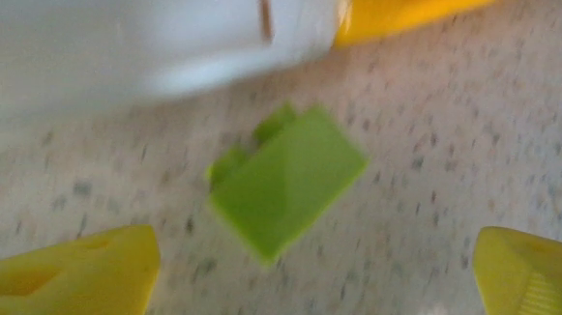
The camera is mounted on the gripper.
Would the gripper's fingertips need to travel more than 1cm in a straight line to reach the lime green lego at x=272, y=192?
A: No
B: Yes
-> B
On the screen, to get to the lime green lego at x=272, y=192, which vertical direction does the white container at x=103, y=31 need to take?
A: down
B: up
-> A
In this view, is the white container at x=103, y=31 located to the right of the fingertips?
A: Yes
B: No
-> B
